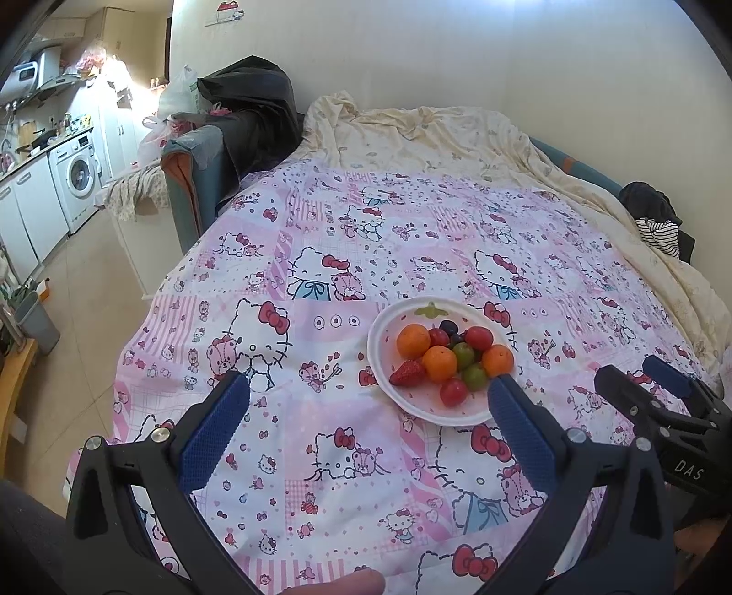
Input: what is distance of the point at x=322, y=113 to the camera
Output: It's about 1178 millimetres away.
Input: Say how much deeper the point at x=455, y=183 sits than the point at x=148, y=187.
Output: 325 millimetres farther.
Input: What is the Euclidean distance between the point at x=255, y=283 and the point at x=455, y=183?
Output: Somewhere around 759 millimetres.
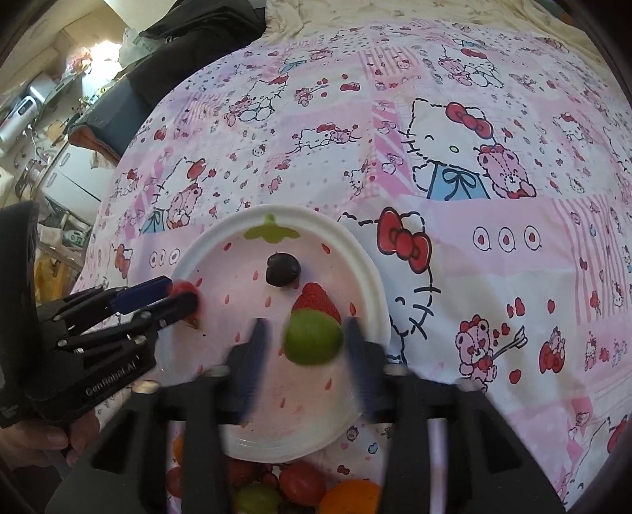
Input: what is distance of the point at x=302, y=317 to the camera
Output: It's about 120 millimetres away.
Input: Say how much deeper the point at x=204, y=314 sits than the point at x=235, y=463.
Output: 83 millimetres farther.
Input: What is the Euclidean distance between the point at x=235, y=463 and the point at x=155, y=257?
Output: Somewhere around 230 millimetres.
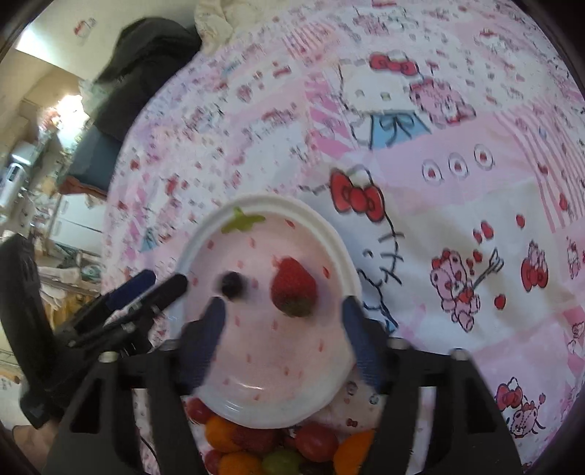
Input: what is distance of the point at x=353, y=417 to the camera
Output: It's about 119 millimetres away.
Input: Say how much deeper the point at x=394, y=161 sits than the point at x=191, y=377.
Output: 78 millimetres farther.
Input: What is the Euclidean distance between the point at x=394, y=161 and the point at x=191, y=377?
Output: Somewhere around 167 millimetres.
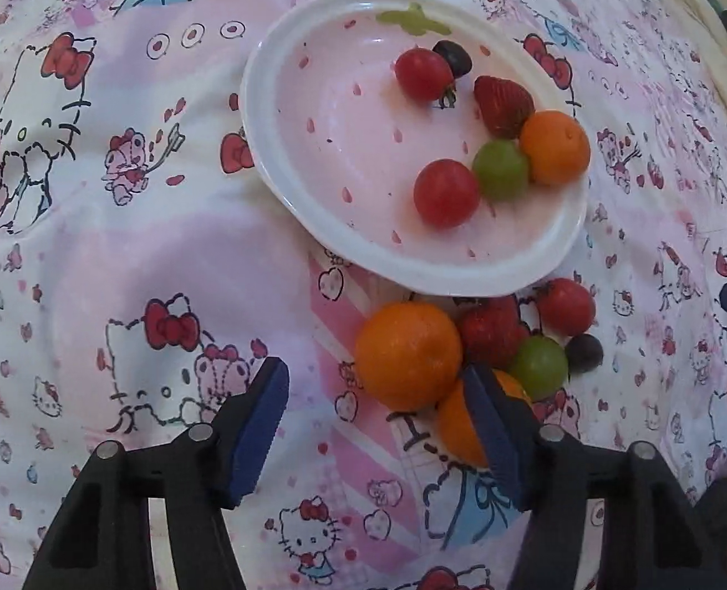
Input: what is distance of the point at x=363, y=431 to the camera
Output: It's about 138 millimetres away.
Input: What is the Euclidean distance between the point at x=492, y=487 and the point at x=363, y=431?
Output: Somewhere around 68 millimetres.
